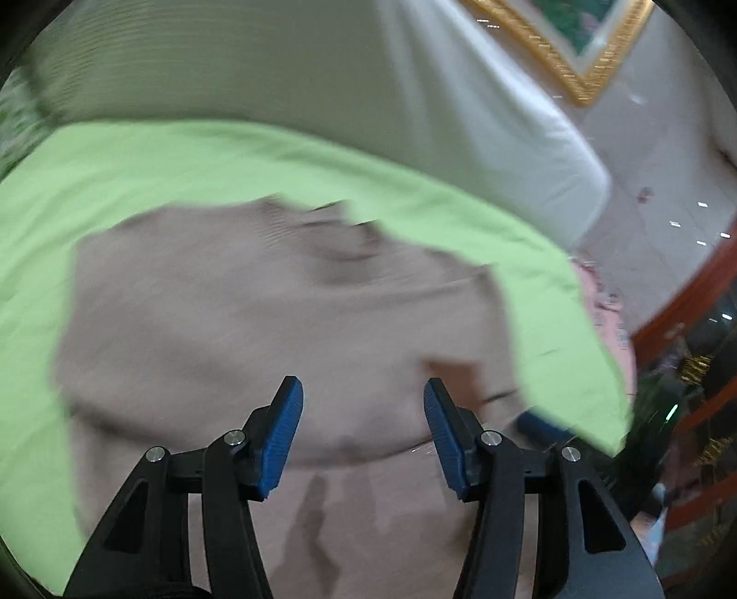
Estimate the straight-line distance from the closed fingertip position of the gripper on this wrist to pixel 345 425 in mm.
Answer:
116

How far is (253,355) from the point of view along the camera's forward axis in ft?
0.724

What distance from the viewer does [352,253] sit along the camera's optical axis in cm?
32.9

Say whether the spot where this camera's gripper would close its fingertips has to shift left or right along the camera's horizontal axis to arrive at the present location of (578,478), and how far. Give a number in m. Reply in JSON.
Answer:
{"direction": "right", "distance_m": 0.060}

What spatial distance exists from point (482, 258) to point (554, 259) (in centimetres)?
33.6

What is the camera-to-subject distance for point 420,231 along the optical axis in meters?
0.390

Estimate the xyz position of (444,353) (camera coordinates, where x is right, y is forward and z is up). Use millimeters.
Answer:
(91, 309, -52)

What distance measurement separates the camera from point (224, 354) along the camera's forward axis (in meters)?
0.208

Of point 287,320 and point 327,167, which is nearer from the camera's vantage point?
point 287,320

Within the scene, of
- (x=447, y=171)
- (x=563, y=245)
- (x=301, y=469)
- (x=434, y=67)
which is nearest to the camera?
(x=301, y=469)

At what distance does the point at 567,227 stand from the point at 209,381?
2.737 feet

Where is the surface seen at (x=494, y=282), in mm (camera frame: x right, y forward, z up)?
(201, 403, 38)

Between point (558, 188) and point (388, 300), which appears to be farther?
point (558, 188)

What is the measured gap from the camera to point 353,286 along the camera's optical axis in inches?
12.21

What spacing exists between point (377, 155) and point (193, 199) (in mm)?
270

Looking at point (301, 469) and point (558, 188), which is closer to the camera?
point (301, 469)

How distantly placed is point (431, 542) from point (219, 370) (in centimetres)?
24.2

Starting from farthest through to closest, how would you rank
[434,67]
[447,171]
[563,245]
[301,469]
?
[563,245] > [447,171] > [434,67] > [301,469]

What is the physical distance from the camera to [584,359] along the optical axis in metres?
0.390

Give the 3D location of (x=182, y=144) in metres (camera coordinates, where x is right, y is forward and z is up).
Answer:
(-0.240, 0.272, 0.215)

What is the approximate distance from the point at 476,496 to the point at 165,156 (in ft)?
1.382

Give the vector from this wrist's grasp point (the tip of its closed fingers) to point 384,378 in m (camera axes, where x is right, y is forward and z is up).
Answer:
(0.020, 0.133, -0.033)

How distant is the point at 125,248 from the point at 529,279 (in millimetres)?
603

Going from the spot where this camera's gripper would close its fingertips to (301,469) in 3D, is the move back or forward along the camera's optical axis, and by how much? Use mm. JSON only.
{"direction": "forward", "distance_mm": 62}

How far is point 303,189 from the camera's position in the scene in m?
0.349

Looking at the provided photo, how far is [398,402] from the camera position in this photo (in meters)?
0.254

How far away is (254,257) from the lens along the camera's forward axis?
0.883 feet
